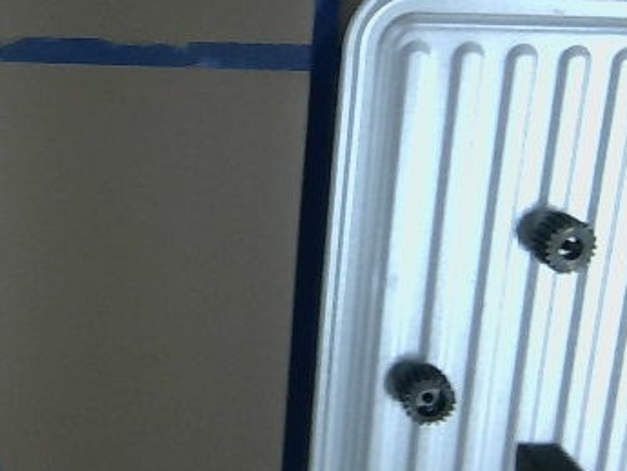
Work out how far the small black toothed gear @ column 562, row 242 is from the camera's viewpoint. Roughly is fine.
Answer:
33 cm or so.
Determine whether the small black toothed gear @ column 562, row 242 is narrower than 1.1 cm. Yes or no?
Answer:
no
